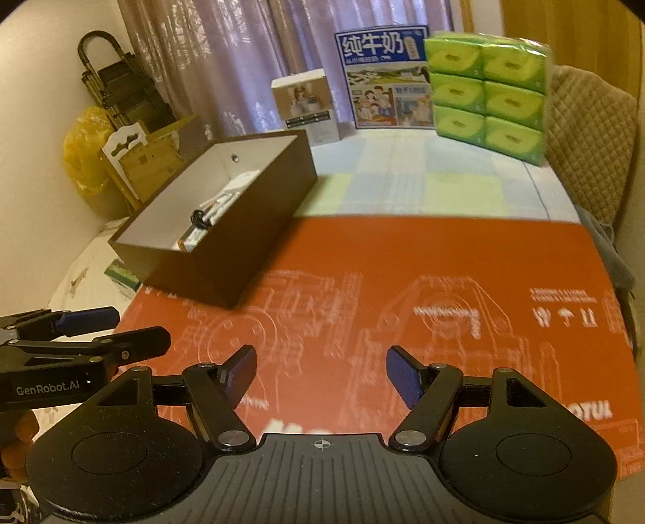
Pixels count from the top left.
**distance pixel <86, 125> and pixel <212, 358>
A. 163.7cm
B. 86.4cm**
A.

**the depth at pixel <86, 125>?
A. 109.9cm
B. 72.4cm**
A.

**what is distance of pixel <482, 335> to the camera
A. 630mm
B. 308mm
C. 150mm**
B.

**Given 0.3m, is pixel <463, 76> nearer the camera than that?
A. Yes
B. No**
B.

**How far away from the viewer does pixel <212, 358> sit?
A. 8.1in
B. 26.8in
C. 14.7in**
C.

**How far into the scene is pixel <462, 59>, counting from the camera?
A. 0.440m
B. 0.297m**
A.

